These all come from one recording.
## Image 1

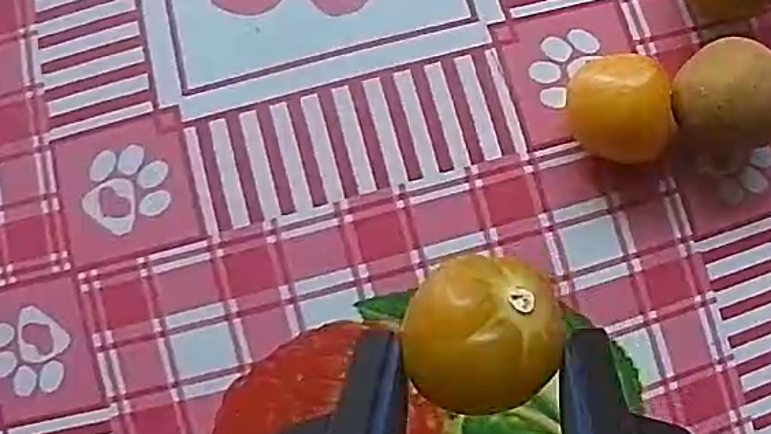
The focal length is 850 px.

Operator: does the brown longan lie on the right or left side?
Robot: right
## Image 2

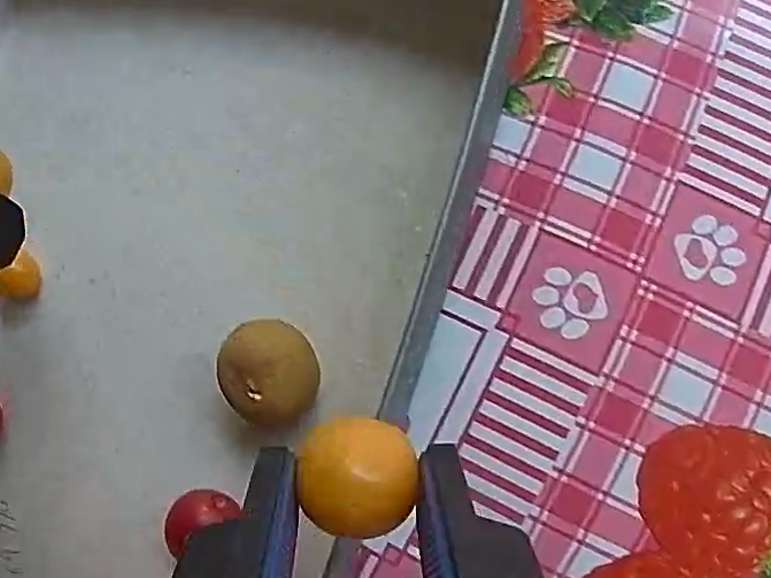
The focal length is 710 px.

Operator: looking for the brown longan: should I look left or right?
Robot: left
